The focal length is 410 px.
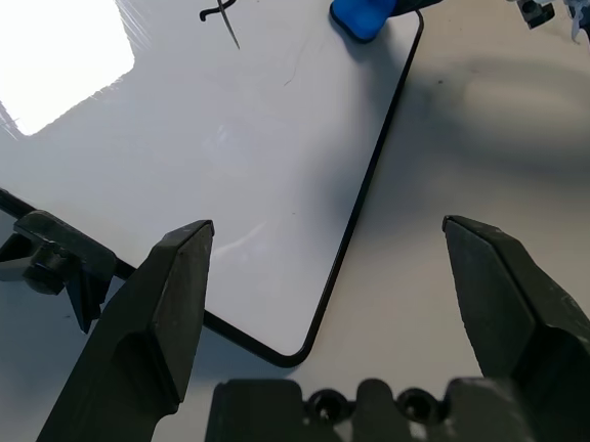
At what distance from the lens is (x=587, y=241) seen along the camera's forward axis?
0.328ft

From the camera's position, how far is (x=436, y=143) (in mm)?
120

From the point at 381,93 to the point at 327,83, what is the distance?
24mm

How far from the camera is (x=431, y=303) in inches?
3.62

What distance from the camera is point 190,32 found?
0.082 metres

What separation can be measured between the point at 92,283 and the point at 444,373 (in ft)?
0.229

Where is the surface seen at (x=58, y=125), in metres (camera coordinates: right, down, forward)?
(-0.037, -0.015, 0.063)

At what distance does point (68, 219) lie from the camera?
0.199ft

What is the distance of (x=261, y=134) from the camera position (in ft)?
0.293

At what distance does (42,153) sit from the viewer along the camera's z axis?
0.198ft

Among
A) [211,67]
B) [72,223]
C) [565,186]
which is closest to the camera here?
[72,223]

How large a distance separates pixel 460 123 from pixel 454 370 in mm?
76

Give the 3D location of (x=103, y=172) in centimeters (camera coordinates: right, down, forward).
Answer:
(-3.1, -0.8, 6.6)

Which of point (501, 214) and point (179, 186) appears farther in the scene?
point (501, 214)

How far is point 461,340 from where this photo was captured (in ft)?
0.286

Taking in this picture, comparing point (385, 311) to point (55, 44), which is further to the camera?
point (385, 311)

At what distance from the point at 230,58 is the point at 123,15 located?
2.3cm

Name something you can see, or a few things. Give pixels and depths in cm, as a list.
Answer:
- eraser (363, 9): 11.6 cm
